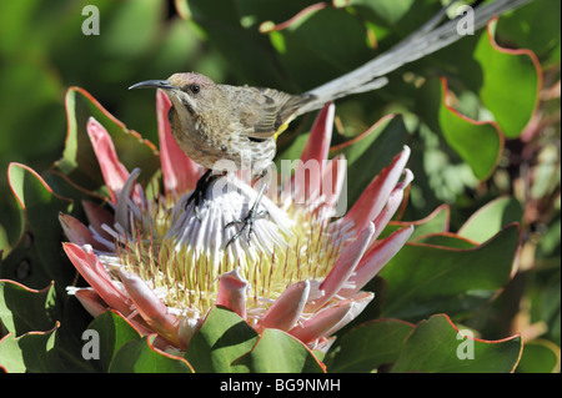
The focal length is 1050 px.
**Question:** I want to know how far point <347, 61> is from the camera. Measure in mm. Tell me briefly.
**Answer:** Roughly 807mm from the viewpoint.

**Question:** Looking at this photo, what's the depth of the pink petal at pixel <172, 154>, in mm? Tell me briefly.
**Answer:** Maybe 753mm.

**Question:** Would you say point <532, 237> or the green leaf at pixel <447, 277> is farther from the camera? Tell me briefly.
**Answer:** Point <532, 237> lies farther out.

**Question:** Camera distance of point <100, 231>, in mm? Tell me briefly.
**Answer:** I'd say 715mm.

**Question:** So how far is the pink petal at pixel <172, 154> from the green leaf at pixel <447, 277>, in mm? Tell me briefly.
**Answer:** It comes to 213mm.

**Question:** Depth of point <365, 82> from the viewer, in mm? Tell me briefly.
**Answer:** Around 800mm.

